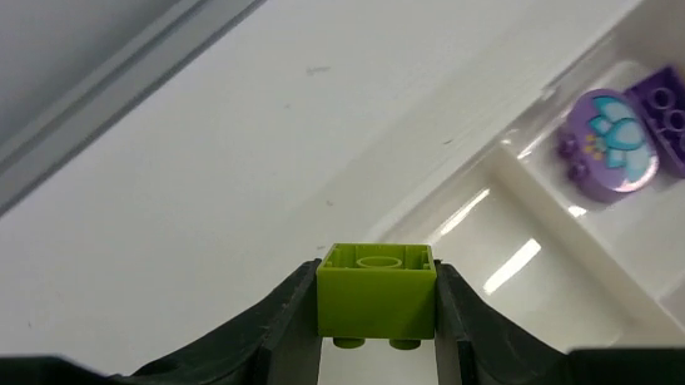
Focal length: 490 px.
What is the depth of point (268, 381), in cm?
8.3
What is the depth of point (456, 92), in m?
0.32
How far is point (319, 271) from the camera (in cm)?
13.0
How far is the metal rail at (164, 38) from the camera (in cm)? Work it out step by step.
Physical span ~ 3.8 cm
Edges: (152, 23), (185, 64)
Apparent span = sqrt((185 - 152)**2 + (64 - 23)**2) = 53 px
Distance from the camera = focal length * physical span / apparent span = 490 * 3.8 / 53 = 35.1 cm
